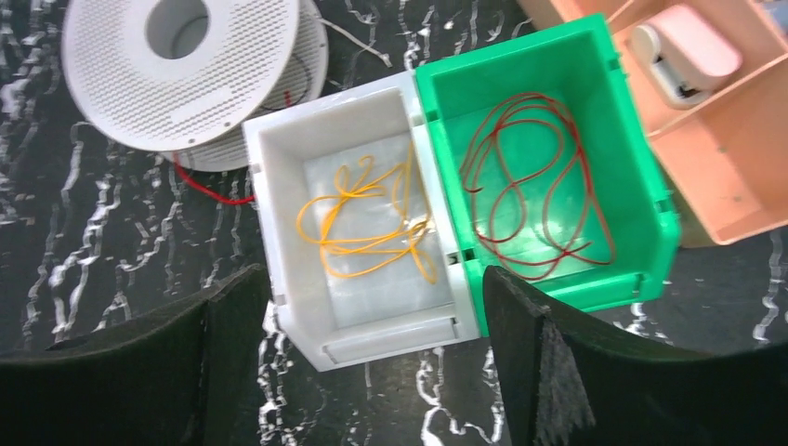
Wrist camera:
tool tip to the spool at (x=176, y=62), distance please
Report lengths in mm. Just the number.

261

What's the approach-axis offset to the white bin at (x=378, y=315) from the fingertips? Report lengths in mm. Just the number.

70

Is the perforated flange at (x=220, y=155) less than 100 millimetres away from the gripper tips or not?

no

